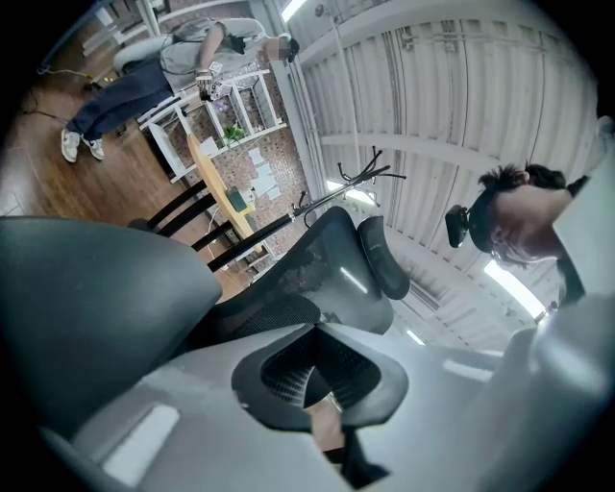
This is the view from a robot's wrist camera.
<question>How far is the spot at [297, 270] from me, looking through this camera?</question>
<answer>Approx. 34.7 centimeters.</answer>
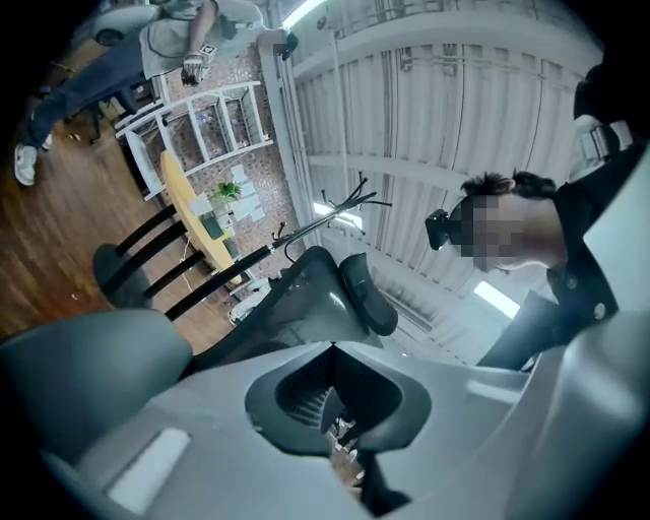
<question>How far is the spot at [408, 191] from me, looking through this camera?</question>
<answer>Approx. 177.0 centimeters.</answer>
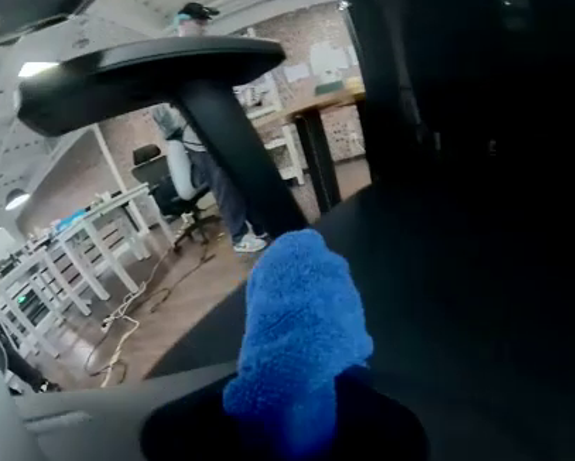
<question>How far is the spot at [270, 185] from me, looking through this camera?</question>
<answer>Approx. 22.6 centimeters.</answer>
